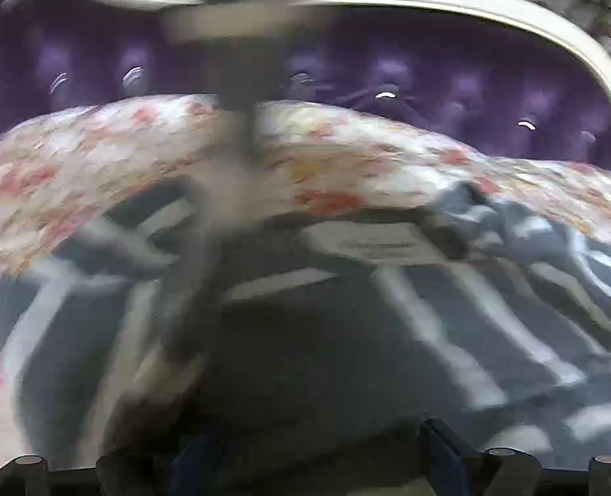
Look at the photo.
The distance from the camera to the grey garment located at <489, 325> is 19.4 centimeters.
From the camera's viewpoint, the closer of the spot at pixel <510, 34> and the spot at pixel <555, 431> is the spot at pixel <555, 431>.
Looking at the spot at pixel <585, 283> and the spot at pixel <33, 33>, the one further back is the spot at pixel <33, 33>.
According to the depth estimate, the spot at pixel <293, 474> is 13.3 centimeters from the camera.
